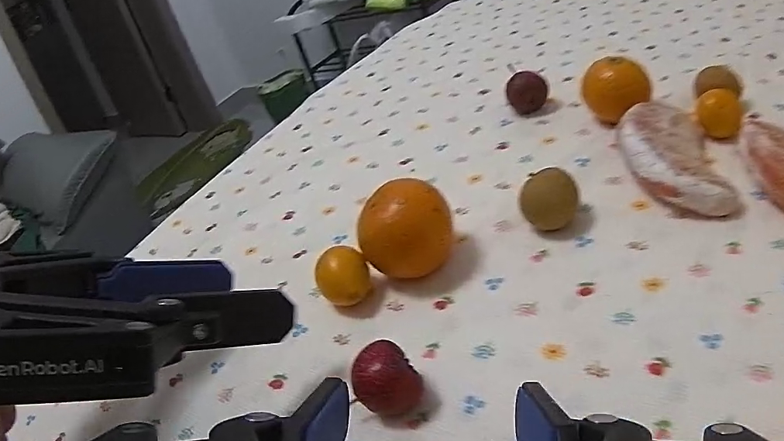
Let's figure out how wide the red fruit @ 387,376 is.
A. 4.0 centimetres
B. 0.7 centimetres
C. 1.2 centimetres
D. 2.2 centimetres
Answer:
D
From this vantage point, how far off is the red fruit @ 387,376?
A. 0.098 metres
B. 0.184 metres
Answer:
B
